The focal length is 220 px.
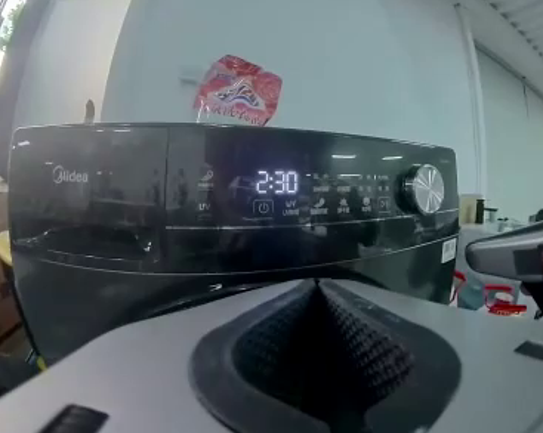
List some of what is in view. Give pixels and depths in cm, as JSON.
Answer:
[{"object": "display", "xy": [275, 182], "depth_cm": 21.3}]

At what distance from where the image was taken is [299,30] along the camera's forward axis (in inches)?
35.44

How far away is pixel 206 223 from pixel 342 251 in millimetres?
140

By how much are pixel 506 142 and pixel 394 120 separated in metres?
1.888

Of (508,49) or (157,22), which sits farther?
(508,49)

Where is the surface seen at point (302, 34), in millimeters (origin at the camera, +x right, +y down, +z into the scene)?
(128, -933, 908)

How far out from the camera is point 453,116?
1167 millimetres

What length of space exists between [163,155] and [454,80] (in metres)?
1.989

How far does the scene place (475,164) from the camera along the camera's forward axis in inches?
50.18

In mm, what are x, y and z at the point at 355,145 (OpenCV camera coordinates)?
(92, -77, 223)

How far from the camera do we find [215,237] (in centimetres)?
21.1

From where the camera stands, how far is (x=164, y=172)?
200mm

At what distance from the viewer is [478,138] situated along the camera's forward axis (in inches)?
48.55

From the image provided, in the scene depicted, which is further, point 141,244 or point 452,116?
point 452,116

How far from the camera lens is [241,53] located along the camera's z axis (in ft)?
2.912

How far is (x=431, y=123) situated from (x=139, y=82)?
168.0cm

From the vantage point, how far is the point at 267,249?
218 millimetres

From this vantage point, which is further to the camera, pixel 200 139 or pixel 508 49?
pixel 508 49
